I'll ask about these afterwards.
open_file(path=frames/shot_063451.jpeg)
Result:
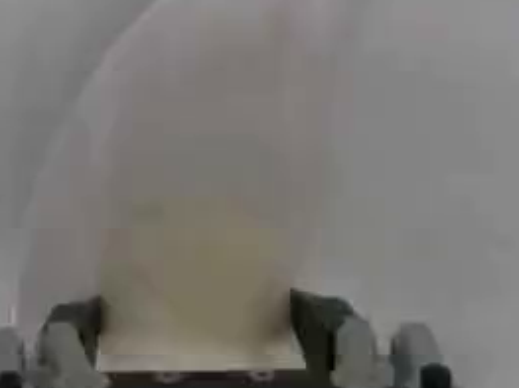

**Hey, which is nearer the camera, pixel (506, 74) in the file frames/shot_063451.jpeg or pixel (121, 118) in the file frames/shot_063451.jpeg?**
pixel (121, 118) in the file frames/shot_063451.jpeg

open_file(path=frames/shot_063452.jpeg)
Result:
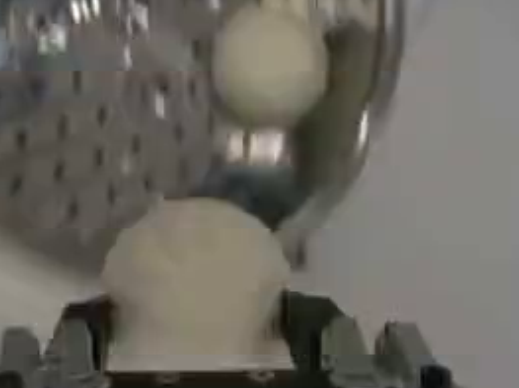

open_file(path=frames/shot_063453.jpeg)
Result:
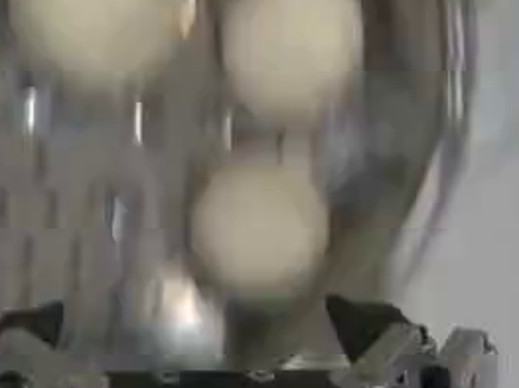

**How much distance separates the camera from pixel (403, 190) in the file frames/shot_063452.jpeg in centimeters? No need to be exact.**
58

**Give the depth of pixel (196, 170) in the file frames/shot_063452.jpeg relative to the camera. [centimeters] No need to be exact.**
39

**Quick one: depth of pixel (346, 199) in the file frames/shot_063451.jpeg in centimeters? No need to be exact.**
26

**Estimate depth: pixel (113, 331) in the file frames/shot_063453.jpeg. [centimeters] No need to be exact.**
33

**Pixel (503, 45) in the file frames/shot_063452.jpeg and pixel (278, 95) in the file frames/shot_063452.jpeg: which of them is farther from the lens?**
pixel (503, 45) in the file frames/shot_063452.jpeg

